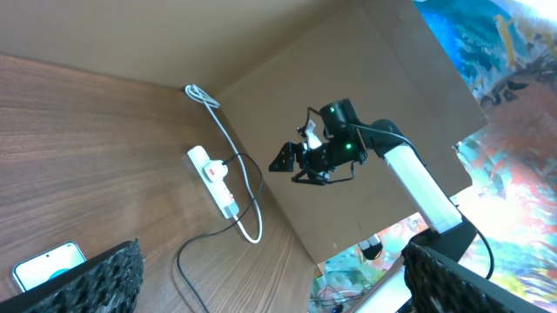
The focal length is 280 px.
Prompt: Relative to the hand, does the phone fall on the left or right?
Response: Easy: left.

